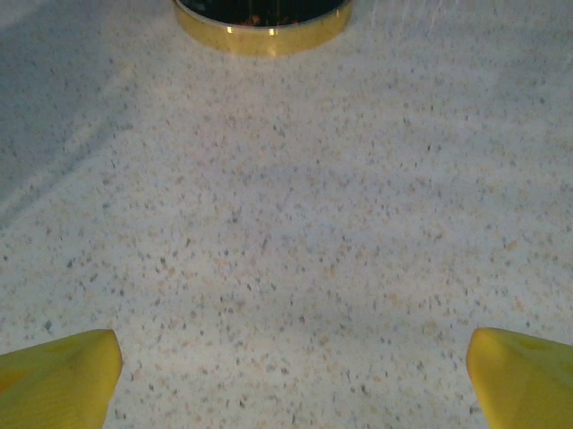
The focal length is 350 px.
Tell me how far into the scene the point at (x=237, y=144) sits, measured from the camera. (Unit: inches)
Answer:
8.8
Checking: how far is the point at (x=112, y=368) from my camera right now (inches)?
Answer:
3.6
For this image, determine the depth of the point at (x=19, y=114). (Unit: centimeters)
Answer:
23.3
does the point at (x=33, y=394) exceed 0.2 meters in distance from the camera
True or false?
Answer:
False.
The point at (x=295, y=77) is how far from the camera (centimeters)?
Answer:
25.7
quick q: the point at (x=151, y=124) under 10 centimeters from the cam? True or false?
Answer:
False.
